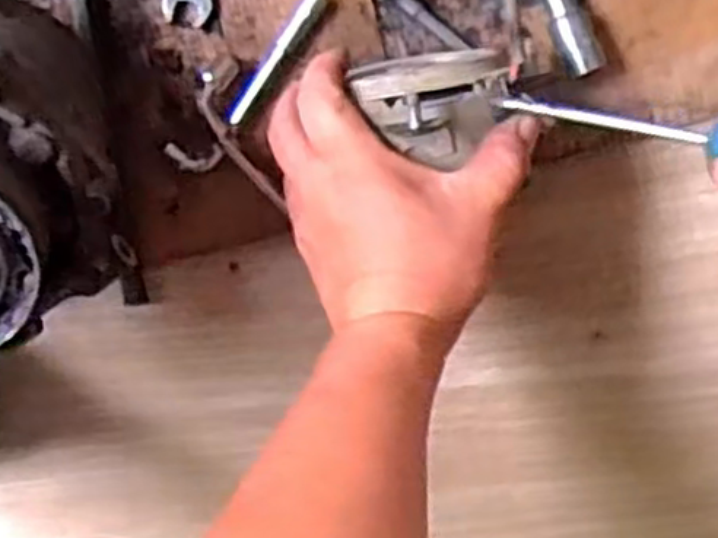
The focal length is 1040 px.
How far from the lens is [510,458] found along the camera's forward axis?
1.964ft

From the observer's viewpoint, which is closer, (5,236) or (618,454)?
(5,236)

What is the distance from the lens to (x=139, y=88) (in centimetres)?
56.2

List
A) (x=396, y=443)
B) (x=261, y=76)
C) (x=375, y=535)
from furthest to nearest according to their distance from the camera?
(x=261, y=76) > (x=396, y=443) > (x=375, y=535)

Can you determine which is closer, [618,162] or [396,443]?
[396,443]

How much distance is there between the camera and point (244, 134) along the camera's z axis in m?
0.557

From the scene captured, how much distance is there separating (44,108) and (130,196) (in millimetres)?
149

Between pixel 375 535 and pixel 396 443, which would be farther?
pixel 396 443

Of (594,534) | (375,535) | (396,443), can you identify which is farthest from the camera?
(594,534)

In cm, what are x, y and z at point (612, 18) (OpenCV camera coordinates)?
(13.5, -13.4, 55.9)

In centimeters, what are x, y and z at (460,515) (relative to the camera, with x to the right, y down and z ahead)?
(5.7, 14.0, 60.0)

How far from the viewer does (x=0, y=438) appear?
0.586m

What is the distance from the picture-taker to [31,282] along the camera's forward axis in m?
0.405

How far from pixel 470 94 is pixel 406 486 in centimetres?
18.5

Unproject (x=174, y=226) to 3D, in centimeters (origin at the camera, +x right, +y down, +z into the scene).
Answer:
(-10.4, -2.4, 57.9)

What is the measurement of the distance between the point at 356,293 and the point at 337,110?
0.082m

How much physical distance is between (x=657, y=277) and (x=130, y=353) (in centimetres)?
29.9

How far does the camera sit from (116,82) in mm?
562

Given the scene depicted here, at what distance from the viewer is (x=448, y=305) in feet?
1.440

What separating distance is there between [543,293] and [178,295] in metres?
0.205

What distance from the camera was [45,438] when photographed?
591mm

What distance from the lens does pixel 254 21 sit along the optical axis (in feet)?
1.823

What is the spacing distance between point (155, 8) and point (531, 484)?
1.117 feet
